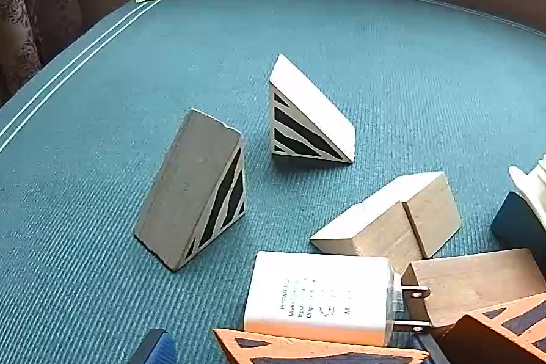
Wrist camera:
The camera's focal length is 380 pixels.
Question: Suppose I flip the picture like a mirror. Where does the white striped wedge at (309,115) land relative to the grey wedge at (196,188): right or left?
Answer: left

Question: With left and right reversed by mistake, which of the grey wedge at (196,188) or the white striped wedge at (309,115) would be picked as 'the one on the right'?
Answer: the grey wedge

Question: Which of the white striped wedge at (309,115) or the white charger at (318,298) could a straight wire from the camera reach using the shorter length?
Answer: the white charger

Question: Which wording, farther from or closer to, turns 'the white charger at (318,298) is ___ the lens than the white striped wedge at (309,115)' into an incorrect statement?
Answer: farther from

